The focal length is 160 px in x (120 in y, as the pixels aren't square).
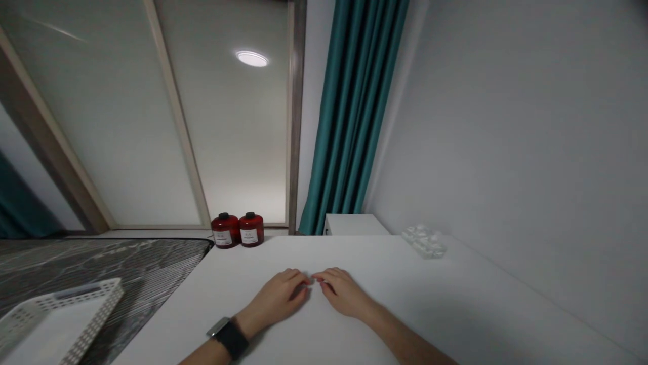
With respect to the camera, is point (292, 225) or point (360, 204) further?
point (292, 225)

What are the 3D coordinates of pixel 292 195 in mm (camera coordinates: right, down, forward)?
(-278, 122, 1436)

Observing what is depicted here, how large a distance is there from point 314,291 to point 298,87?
133.2 cm

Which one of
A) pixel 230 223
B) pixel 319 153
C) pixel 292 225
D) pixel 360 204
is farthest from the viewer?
pixel 292 225

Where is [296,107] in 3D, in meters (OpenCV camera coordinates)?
(-0.181, -0.687, 1.067)

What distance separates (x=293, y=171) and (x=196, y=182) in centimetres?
93.1

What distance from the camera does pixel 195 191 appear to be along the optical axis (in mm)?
1493

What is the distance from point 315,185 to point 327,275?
36.56 inches

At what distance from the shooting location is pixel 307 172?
146.9 cm

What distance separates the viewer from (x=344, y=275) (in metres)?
0.38

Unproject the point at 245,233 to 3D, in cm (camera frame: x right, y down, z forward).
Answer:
(-24.6, 20.3, 49.9)

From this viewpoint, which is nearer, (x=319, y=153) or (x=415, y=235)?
(x=415, y=235)

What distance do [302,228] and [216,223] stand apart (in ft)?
3.65

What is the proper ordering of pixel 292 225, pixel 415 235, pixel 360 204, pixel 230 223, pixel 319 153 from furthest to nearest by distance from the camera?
pixel 292 225 > pixel 360 204 > pixel 319 153 > pixel 415 235 > pixel 230 223

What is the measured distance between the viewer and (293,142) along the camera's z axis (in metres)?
1.20

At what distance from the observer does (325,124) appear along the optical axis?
1027mm

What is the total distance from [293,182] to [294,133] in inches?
20.21

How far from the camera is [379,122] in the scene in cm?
103.9

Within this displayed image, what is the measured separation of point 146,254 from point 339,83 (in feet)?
4.87

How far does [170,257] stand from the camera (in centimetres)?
69.5

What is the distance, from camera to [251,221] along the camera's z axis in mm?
504

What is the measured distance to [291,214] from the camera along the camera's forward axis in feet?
5.00
